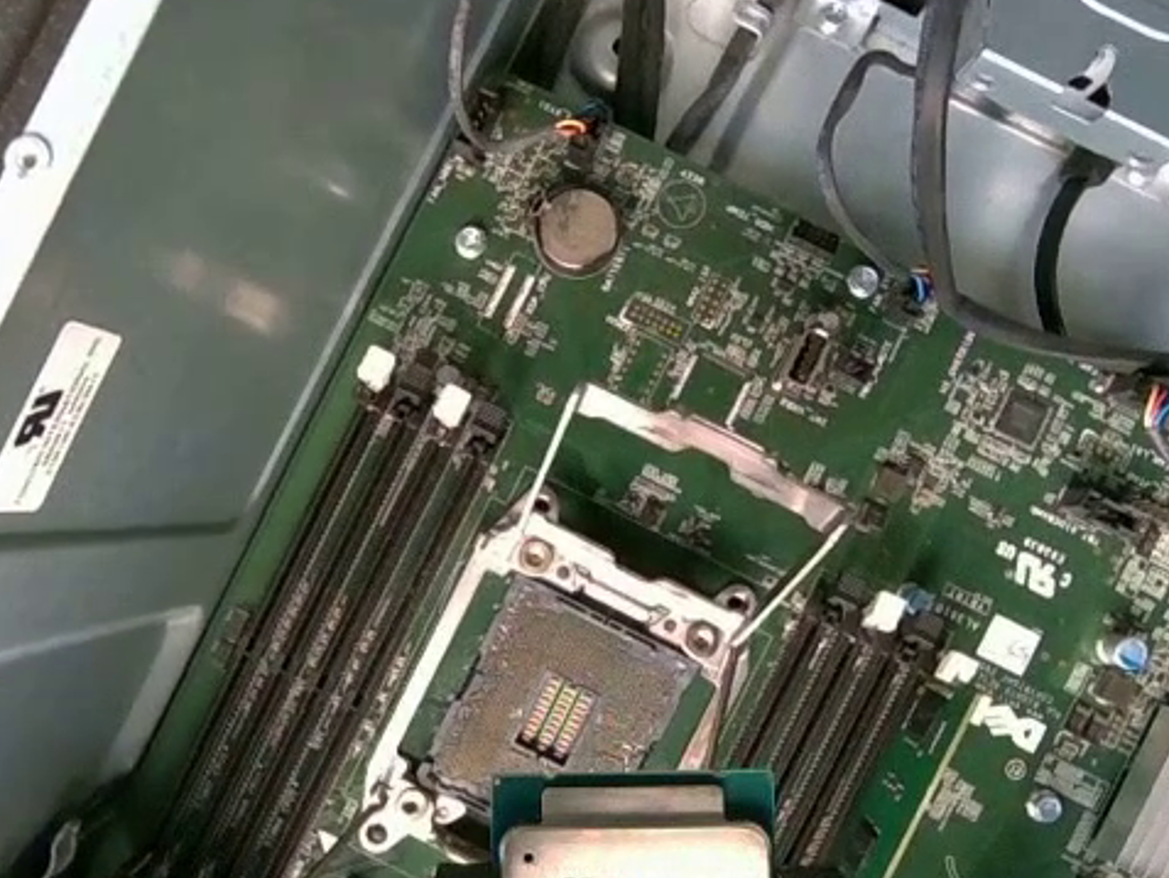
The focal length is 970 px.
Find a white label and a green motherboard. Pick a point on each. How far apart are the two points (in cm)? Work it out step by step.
White label: at (72, 413), depth ≈ 14.6 cm
Green motherboard: at (932, 474), depth ≈ 24.6 cm
Offset across the image ≈ 16.9 cm
Depth offset = 24.6 - 14.6 = 10.0 cm
Total distance = sqrt(offset across the image^2 + depth offset^2) = sqrt(16.9^2 + 10.0^2) = 19.6 cm
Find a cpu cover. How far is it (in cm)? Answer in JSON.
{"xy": [699, 442], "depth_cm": 24.6}
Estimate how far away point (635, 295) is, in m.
0.249
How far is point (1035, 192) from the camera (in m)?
0.261
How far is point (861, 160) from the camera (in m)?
0.263
